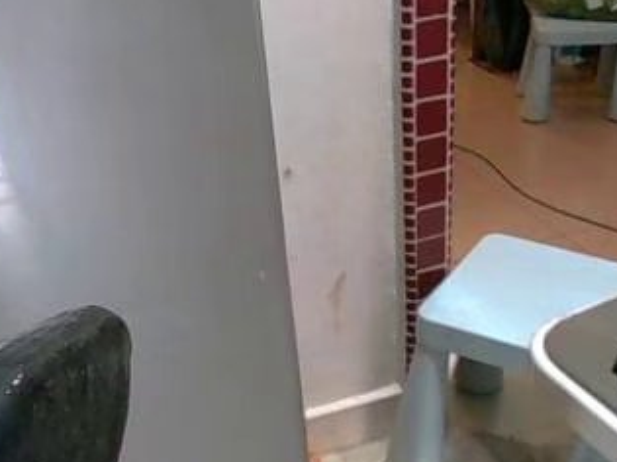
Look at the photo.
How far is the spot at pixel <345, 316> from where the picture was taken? roughly 43.7 inches
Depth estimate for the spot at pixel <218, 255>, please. roughly 21.0 inches
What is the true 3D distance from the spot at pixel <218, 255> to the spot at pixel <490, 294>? roughly 23.5 inches
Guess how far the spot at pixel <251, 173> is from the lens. roughly 20.6 inches
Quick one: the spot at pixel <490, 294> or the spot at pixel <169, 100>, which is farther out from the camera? the spot at pixel <490, 294>
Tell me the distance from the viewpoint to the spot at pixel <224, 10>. roughly 18.9 inches
